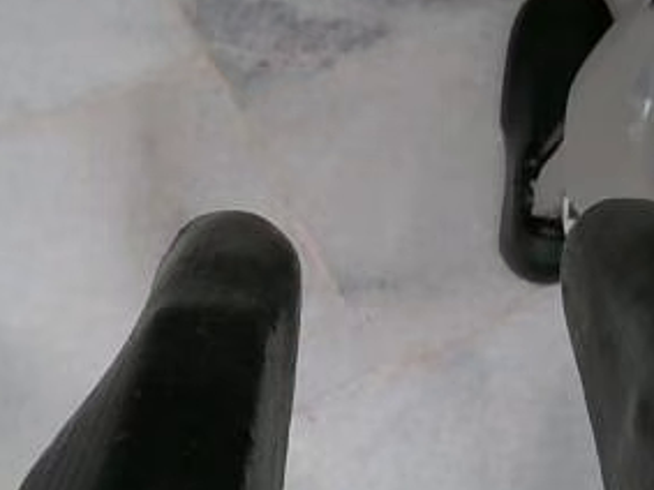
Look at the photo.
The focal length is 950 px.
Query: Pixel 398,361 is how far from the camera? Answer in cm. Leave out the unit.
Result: 63.2
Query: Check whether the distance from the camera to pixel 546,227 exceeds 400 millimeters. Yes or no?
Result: Yes.
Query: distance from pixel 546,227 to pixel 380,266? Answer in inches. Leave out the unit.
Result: 4.5
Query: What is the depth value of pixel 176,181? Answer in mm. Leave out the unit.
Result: 624
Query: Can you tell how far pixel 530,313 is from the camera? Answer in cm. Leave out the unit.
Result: 61.8
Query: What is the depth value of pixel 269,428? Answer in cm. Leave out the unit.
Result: 7.2
